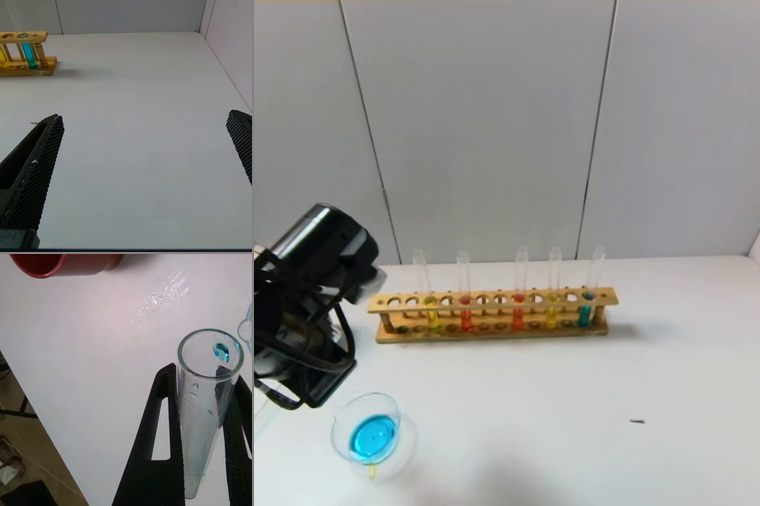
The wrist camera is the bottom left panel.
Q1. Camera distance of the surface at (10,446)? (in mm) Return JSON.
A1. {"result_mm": 2294}

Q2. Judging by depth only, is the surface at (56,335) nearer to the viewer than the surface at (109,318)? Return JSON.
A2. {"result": false}

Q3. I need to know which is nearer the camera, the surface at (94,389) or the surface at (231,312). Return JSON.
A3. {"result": "surface at (231,312)"}

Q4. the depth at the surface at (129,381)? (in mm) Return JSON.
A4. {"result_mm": 362}

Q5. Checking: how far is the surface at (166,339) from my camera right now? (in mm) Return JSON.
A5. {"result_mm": 312}

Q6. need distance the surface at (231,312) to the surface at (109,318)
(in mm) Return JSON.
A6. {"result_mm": 152}

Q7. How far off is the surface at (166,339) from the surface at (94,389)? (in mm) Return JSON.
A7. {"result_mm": 142}

